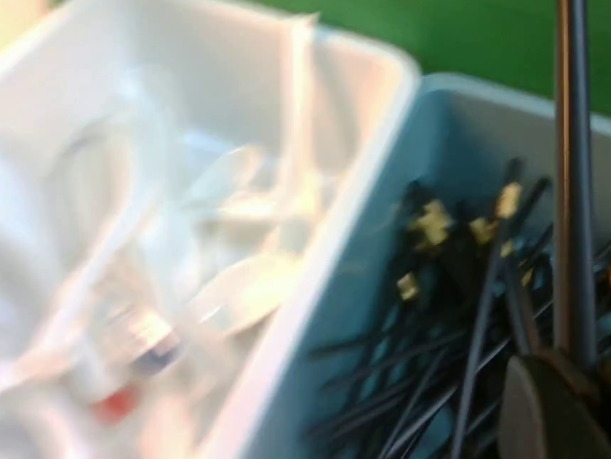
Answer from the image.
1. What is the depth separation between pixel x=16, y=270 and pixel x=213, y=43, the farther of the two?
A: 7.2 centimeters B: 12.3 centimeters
A
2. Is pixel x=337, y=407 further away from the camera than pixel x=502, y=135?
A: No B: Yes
A
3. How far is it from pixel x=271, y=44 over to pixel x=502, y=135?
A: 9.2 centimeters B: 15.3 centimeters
B
